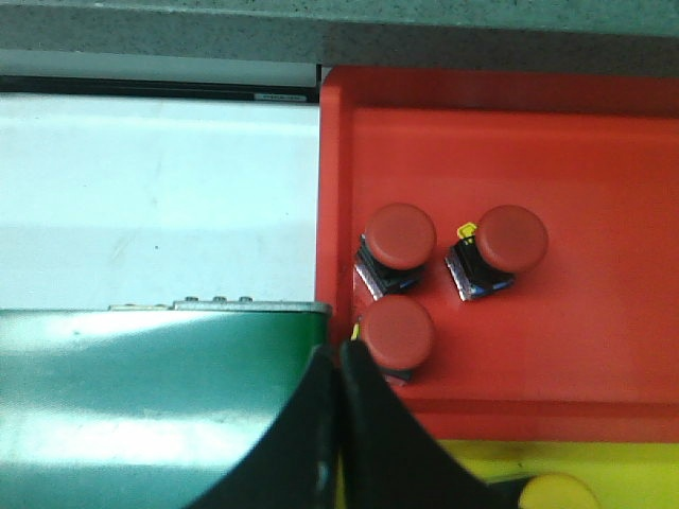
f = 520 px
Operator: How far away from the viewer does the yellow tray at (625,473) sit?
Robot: I'd estimate 30.3cm.
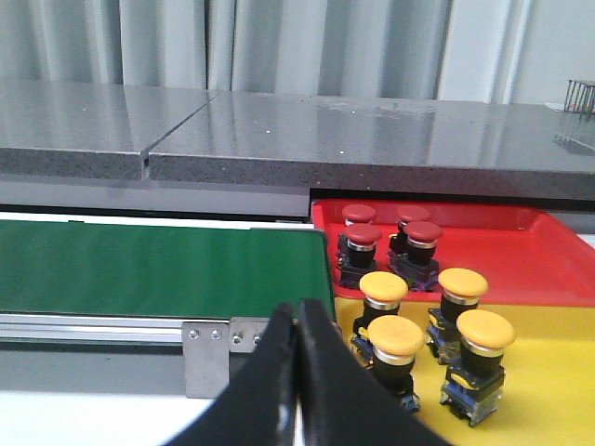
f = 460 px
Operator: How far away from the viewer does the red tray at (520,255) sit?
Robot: I'd estimate 57.9cm.
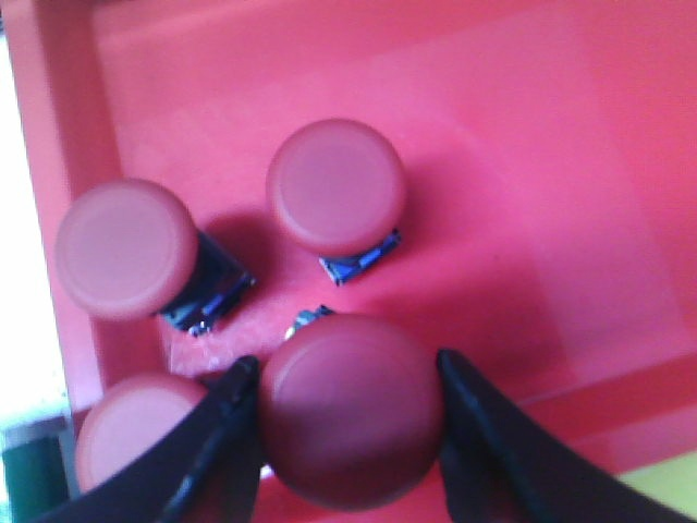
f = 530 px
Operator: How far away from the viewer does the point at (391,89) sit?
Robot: I'd estimate 23.1cm.
